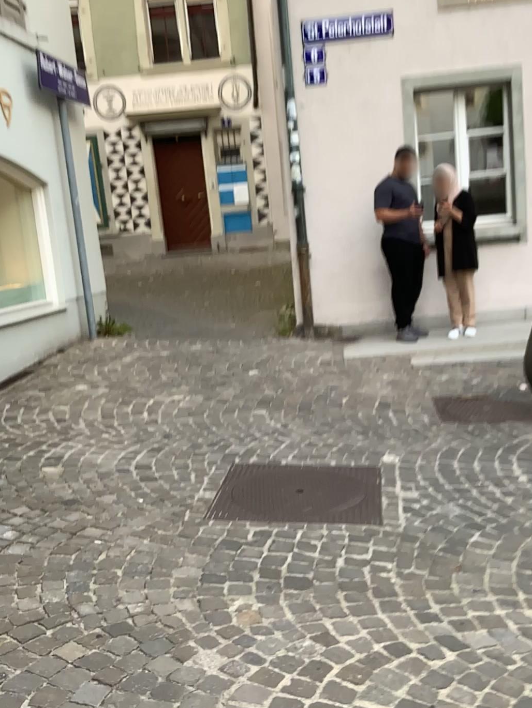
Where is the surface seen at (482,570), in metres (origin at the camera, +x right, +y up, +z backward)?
(0.85, -0.86, -3.23)

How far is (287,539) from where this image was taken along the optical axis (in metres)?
3.55

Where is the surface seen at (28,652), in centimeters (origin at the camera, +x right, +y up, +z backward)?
(-77, -97, -267)

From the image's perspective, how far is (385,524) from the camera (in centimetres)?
370

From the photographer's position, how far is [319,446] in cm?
474

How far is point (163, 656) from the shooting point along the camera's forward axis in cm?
265

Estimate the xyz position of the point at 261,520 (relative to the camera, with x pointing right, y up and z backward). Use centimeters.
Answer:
(-2, -76, -376)

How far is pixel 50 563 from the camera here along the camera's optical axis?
3337mm

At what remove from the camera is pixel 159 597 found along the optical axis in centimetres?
305

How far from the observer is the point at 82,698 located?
2.42 metres

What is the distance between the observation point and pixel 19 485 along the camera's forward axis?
4226mm

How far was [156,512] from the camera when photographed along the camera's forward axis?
3.87 m
